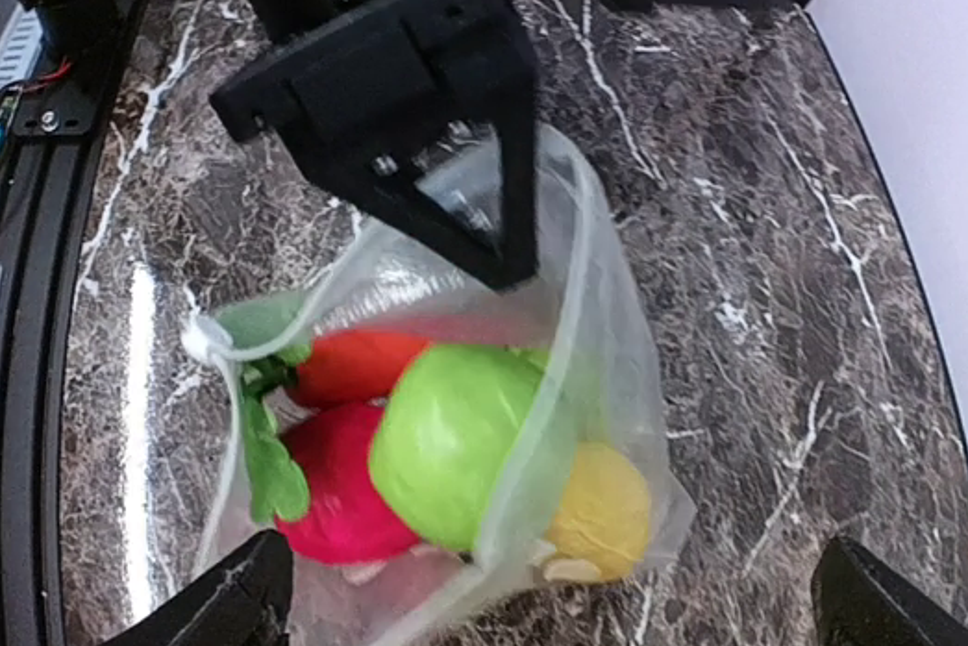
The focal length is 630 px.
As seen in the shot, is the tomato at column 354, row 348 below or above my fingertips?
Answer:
above
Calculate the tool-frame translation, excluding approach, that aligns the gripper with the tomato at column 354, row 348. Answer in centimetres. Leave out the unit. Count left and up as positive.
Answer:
(7.0, -3.3)
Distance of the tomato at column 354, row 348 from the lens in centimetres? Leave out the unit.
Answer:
21.2
